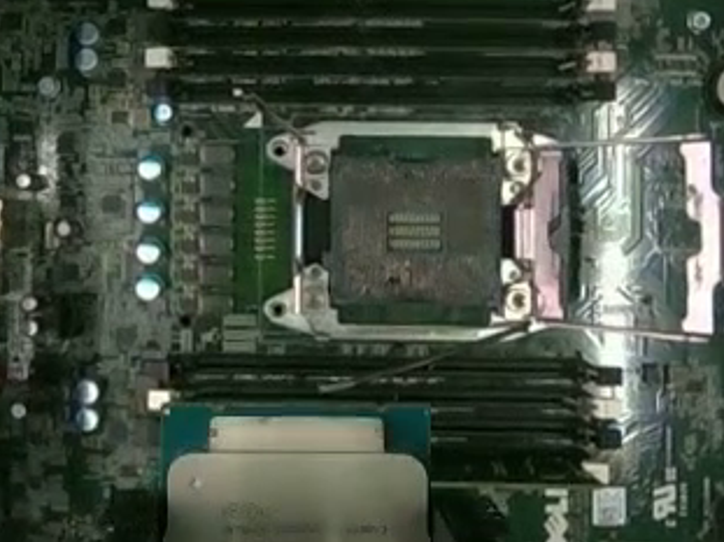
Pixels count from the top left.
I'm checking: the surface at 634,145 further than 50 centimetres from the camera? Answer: No
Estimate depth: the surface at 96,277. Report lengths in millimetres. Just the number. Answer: 320
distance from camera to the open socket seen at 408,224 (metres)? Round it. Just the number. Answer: 0.33
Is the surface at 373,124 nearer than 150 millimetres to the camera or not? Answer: No
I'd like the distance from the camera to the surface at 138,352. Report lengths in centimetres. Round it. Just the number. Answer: 32
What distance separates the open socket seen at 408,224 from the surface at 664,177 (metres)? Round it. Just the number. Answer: 0.09
